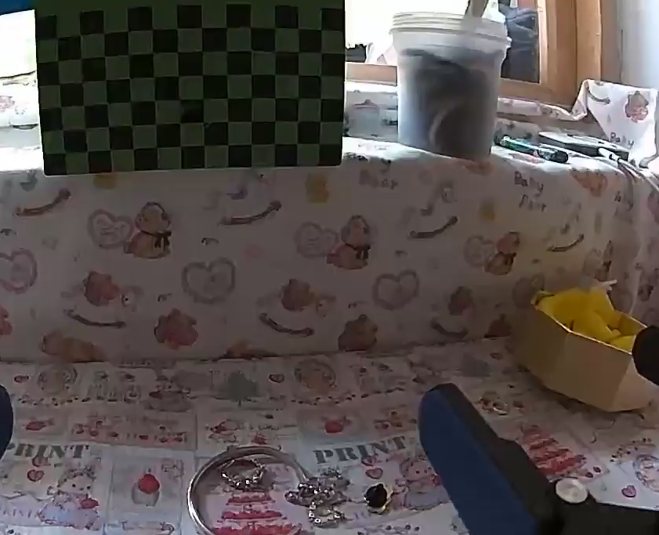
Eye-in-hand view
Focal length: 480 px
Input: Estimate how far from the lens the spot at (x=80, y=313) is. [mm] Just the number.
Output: 286
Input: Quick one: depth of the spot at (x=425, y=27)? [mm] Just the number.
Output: 306
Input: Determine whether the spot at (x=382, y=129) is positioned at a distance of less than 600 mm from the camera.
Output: Yes
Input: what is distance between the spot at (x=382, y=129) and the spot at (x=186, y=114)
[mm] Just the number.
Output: 209
